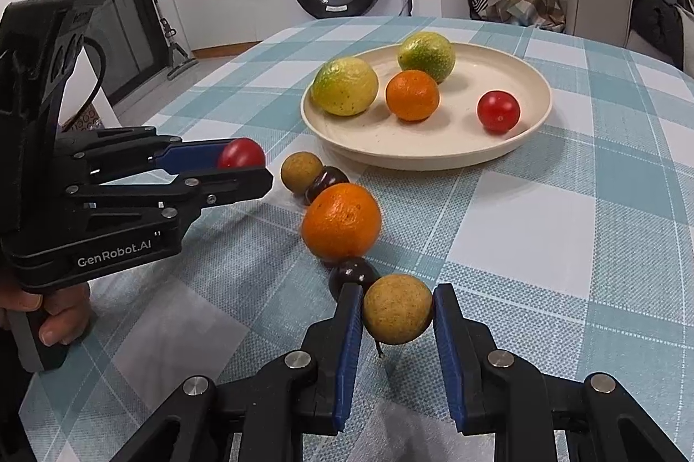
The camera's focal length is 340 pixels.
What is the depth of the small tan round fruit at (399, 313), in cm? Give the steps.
Real size ≈ 2.4 cm
Endpoints: (381, 277), (413, 340)
Size in the image = √((413 - 381)² + (340 - 277)²) = 71 px
Depth = focal length · real size / size in the image = 340 · 2.4 / 71 = 11.5 cm
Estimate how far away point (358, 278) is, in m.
0.14
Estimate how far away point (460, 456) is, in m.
0.11
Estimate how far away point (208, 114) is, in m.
0.33
